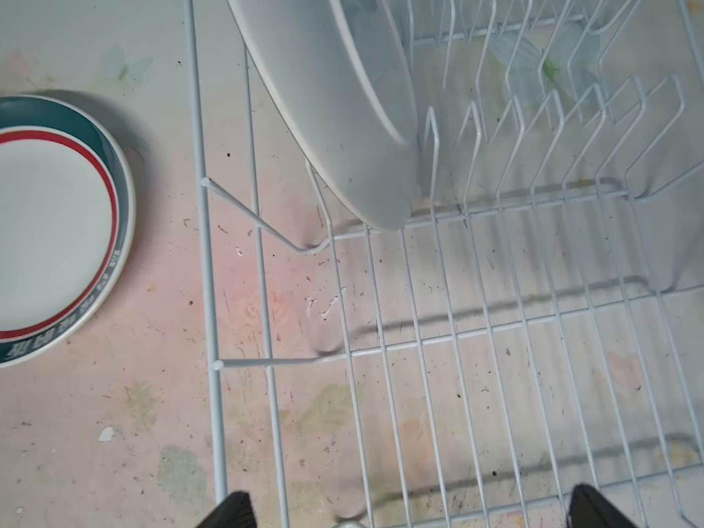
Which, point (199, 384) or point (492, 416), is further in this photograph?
point (199, 384)

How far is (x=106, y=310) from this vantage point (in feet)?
1.046

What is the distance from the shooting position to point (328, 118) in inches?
6.50

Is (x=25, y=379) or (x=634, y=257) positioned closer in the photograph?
(x=634, y=257)

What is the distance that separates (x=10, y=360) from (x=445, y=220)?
0.338 m

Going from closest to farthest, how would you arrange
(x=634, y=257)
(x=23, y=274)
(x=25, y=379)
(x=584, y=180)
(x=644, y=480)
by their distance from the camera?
(x=644, y=480) → (x=634, y=257) → (x=584, y=180) → (x=25, y=379) → (x=23, y=274)

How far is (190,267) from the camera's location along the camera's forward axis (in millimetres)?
318

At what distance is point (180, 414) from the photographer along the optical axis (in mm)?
288

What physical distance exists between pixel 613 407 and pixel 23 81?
0.566 meters

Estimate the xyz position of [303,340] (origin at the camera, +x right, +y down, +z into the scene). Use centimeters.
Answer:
(-3.6, 5.7, 28.8)

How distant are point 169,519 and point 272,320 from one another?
151 mm

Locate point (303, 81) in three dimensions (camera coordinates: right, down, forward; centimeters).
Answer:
(-1.8, -6.7, 15.5)

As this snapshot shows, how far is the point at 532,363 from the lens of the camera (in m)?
0.253

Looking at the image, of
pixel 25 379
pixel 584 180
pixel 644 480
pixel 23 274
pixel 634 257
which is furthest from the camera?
pixel 23 274

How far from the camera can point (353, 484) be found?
25.5 centimetres

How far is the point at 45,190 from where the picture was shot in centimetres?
35.5

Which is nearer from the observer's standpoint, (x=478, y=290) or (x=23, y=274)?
(x=478, y=290)

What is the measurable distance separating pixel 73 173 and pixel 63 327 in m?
0.131

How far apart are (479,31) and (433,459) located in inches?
13.58

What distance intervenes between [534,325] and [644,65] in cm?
24.6

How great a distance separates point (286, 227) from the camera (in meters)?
0.314

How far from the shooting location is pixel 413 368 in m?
0.269

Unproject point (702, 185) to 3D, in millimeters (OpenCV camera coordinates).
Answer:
(294, -62, 271)
